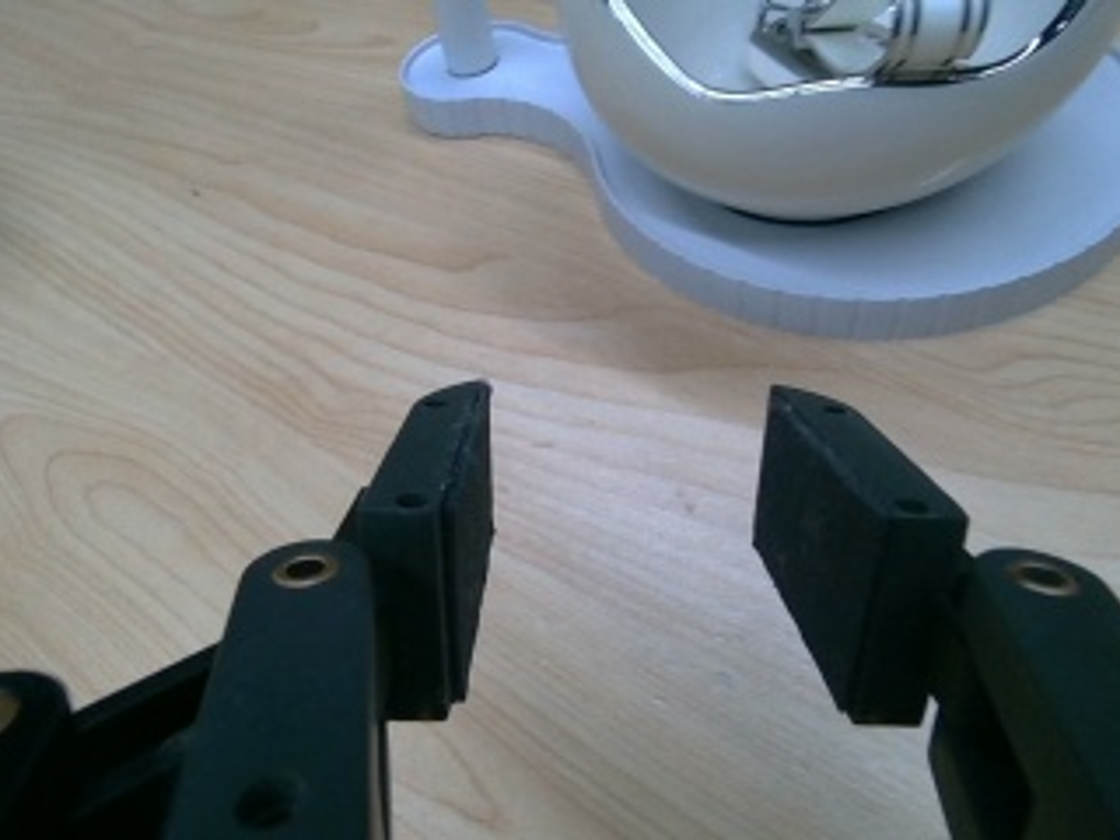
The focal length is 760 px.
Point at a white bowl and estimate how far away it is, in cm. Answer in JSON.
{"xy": [831, 148], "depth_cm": 16.3}
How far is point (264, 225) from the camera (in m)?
0.276
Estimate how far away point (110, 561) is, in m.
0.202
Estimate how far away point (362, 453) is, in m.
0.209
